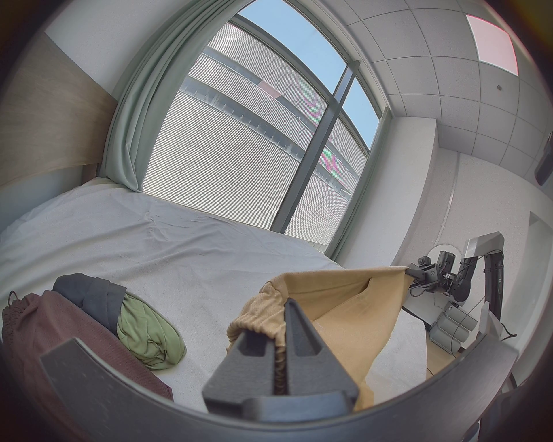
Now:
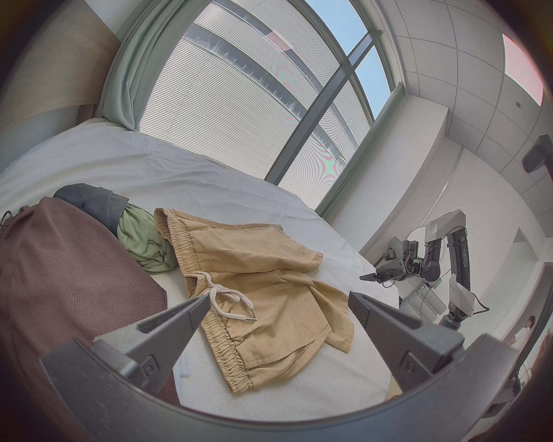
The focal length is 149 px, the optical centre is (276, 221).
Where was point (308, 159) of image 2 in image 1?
[312, 200]
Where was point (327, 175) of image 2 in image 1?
[334, 210]
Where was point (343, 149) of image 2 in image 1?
[345, 182]
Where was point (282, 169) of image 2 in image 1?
[288, 214]
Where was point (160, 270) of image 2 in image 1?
[163, 367]
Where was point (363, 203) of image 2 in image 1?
[375, 233]
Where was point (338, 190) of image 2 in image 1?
[348, 225]
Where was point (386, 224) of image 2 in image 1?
[403, 250]
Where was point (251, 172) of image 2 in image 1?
[257, 220]
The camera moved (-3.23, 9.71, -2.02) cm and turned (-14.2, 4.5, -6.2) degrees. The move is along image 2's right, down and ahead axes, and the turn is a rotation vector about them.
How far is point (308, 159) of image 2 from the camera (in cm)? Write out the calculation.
Match in image 1: (312, 200)
Lens distortion: small
Without the rotation = (312, 200) rotated by (14.2, -4.5, 6.2) degrees = (306, 165)
Shift in y = 165 − 159 = 6 px, too small to triangulate
Depth ≈ 163.0 cm
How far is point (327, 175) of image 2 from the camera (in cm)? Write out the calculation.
Match in image 1: (334, 210)
Lens distortion: small
Without the rotation = (334, 210) rotated by (14.2, -4.5, 6.2) degrees = (326, 178)
Shift in y = 178 − 175 = 3 px, too small to triangulate
Depth ≈ 197.0 cm
